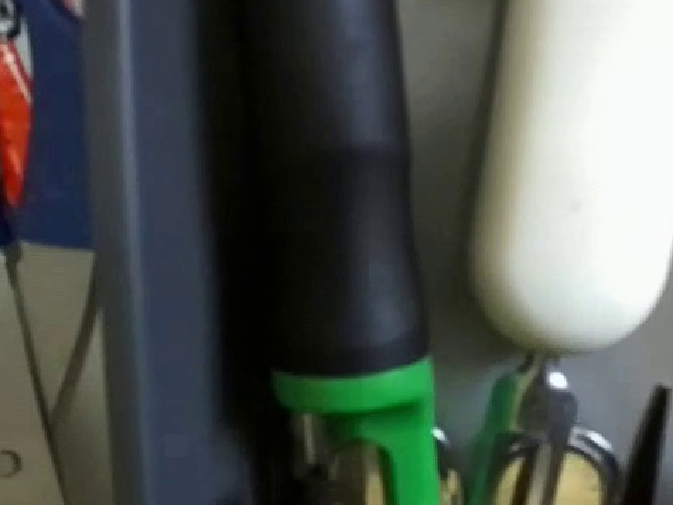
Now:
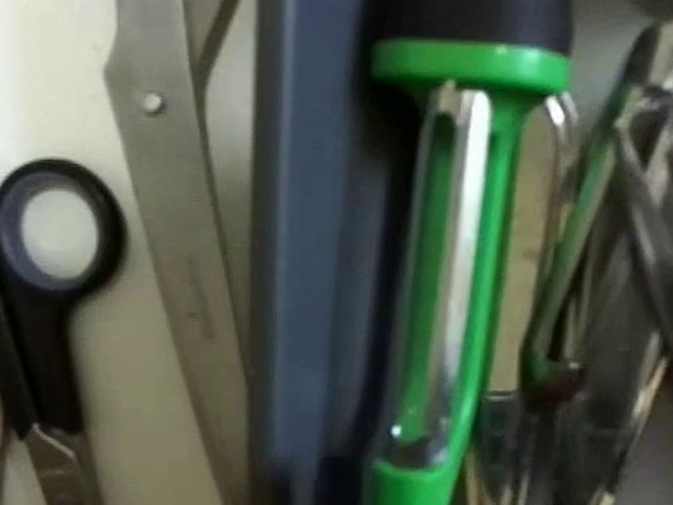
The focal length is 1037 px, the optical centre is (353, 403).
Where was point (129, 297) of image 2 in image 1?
out of view
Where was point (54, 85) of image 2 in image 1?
out of view
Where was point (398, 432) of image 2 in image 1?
out of view
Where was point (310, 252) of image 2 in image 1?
out of view
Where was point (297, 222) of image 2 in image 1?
out of view
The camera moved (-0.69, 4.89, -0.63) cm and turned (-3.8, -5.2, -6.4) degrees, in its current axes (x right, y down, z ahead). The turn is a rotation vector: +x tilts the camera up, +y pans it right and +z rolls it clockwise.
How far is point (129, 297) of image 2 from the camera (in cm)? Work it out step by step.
Same point in image 1: out of view, so can't triangulate
Estimated depth ≈ 22.0 cm
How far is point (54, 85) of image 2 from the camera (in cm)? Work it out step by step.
Same point in image 1: out of view, so can't triangulate
Estimated depth ≈ 21.1 cm
